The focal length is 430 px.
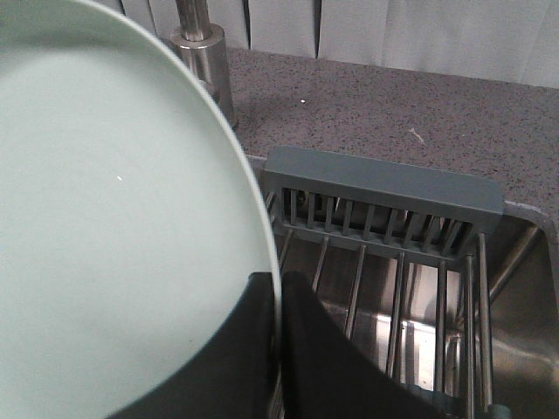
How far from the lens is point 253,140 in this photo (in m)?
0.405

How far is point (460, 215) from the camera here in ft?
1.132

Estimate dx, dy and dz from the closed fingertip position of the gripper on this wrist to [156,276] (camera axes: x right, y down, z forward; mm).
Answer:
(-41, -3, 25)

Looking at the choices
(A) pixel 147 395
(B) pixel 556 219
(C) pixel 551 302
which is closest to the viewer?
(A) pixel 147 395

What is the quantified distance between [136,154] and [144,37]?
3.9 centimetres

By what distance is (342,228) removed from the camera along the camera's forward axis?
0.398 metres

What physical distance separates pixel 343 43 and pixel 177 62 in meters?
0.399

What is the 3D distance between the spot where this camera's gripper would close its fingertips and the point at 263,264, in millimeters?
13

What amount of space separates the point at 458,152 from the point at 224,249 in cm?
31.1

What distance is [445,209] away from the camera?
0.345 metres

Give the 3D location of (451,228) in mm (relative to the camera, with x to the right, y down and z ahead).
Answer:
(143, 26, 361)

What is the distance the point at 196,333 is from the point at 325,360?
2.96 inches

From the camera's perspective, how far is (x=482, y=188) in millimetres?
350

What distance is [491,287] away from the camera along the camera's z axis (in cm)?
38.7

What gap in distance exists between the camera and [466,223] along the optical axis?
35.8 cm

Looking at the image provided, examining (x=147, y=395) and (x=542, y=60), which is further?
(x=542, y=60)

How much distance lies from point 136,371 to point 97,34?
112 millimetres

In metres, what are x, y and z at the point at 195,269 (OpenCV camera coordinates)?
(-0.027, 0.024, 0.140)

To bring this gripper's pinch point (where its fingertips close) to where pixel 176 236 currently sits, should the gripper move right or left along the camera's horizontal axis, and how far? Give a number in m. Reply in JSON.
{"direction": "left", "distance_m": 0.034}

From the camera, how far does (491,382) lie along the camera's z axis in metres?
0.270

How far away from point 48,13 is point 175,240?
0.271 feet

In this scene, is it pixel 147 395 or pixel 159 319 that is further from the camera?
pixel 159 319

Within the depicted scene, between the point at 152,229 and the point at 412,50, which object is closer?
the point at 152,229

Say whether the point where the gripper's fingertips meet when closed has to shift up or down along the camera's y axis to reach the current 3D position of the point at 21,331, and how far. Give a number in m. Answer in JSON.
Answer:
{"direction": "down", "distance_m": 0.020}

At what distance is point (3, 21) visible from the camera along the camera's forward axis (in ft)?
0.471

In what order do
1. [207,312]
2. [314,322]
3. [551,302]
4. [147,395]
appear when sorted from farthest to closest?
1. [551,302]
2. [207,312]
3. [314,322]
4. [147,395]

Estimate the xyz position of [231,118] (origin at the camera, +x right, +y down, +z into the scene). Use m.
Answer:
(-0.046, -0.075, 0.407)
